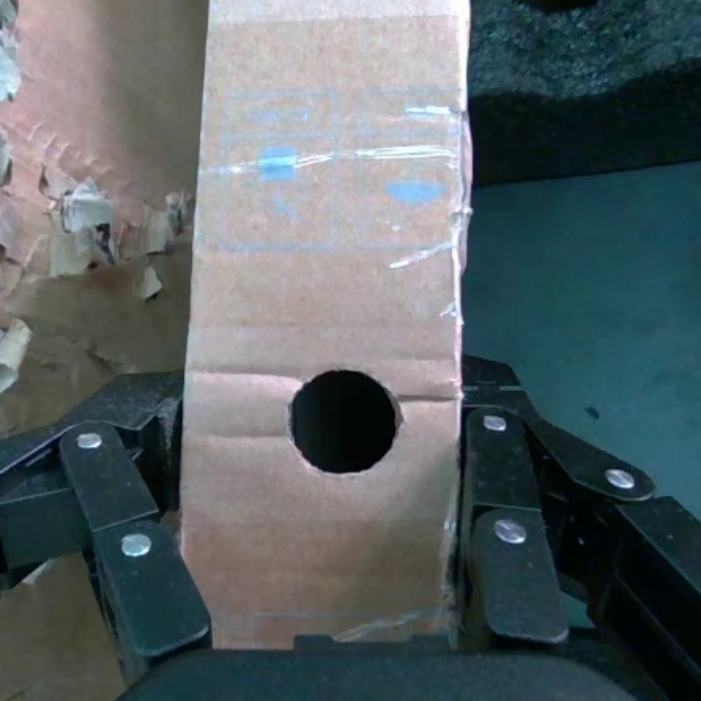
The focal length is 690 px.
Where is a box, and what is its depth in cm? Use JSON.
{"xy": [325, 330], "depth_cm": 13.1}
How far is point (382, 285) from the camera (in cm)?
13.1
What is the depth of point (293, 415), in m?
0.134
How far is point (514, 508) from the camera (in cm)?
10.2
